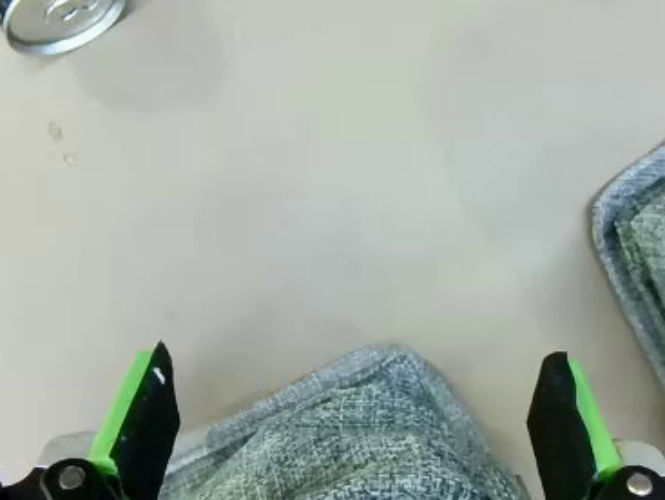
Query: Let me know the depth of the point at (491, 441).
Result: 238 mm
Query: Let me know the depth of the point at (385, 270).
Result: 244 mm
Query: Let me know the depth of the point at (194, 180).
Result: 253 mm
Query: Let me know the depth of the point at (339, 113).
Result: 247 mm
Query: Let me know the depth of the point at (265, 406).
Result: 246 mm
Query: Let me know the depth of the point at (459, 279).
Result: 241 mm
